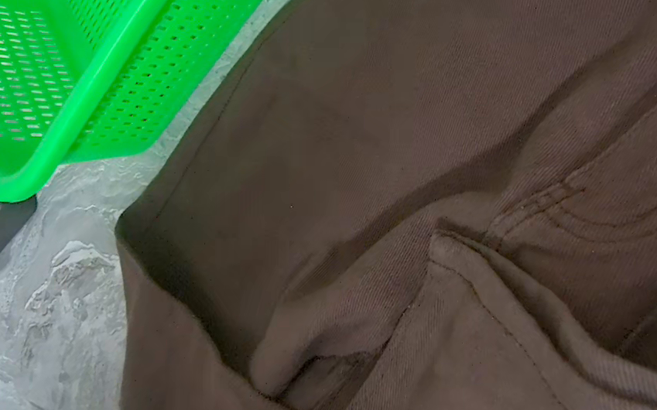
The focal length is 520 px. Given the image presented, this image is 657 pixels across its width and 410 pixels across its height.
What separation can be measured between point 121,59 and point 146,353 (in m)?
0.176

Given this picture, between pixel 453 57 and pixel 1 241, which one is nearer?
pixel 453 57

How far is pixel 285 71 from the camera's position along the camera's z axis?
12.57 inches

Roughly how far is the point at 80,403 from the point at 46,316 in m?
0.079

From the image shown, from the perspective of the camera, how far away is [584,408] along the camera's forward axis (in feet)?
0.539

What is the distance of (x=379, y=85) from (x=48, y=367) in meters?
0.369

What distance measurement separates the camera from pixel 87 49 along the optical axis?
0.439 metres

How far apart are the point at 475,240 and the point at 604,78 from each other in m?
0.087

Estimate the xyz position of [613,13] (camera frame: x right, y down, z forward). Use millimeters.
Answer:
(125, -78, 216)

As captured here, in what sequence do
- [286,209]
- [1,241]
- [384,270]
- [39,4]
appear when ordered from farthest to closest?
[1,241]
[39,4]
[286,209]
[384,270]

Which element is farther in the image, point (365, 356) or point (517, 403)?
point (365, 356)

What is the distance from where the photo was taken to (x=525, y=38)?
9.48 inches

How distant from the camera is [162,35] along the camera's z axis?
298 mm

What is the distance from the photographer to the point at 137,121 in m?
0.353

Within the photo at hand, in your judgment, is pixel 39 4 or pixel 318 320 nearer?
pixel 318 320

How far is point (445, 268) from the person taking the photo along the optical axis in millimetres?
230

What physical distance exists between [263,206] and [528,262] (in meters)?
0.182

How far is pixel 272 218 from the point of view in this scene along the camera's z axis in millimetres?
333

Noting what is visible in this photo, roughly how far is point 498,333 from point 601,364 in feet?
0.140

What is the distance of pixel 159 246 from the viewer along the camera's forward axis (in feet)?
1.232

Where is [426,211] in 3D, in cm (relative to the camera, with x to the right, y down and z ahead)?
(4.9, 0.3, 25.5)

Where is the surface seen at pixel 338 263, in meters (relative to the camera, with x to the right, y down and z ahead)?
(0.007, 0.031, 0.295)

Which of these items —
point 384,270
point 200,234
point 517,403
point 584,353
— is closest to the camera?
point 584,353
